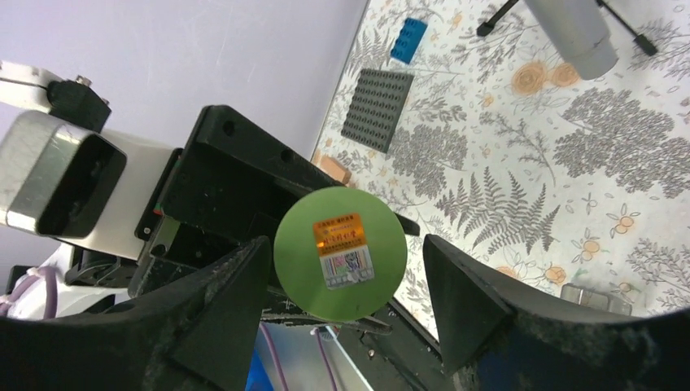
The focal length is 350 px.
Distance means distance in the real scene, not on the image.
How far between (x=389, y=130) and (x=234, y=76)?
0.333 metres

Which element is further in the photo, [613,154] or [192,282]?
[613,154]

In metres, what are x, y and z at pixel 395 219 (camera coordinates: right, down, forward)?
(0.017, 0.007, 0.129)

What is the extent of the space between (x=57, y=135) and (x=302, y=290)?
103 millimetres

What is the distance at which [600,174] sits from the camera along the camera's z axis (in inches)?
13.27

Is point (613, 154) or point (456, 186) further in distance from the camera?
point (456, 186)

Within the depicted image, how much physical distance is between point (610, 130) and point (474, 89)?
17.0 cm

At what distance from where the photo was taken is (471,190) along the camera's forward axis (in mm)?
444

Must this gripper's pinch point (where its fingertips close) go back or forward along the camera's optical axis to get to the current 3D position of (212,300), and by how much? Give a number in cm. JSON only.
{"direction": "back", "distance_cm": 6.3}

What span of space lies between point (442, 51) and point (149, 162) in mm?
457

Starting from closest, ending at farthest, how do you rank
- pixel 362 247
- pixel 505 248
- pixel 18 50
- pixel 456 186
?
pixel 362 247, pixel 505 248, pixel 456 186, pixel 18 50

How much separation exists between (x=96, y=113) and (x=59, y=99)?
1.3cm

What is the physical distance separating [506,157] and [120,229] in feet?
1.280

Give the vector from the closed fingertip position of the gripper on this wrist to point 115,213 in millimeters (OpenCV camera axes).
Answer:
(-107, -12, 12)

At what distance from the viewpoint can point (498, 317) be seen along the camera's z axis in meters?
0.073

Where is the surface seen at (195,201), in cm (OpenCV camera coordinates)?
(-7.6, 0.1, 17.5)

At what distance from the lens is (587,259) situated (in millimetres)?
337

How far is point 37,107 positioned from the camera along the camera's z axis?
13.3 centimetres

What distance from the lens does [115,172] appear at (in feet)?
0.515

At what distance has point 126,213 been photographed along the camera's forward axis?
0.539 feet

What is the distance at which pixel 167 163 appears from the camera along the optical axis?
0.175m

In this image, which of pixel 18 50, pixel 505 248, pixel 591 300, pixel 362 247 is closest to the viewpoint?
pixel 362 247

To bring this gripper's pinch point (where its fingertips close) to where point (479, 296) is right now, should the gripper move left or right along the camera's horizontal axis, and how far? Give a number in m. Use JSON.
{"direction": "right", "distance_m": 0.032}

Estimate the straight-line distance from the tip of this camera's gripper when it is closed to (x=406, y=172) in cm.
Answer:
39.9

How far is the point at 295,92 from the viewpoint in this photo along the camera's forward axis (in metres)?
0.759

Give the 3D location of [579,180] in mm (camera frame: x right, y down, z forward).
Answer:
(232, -19, 350)

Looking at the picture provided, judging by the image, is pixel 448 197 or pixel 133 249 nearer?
pixel 133 249
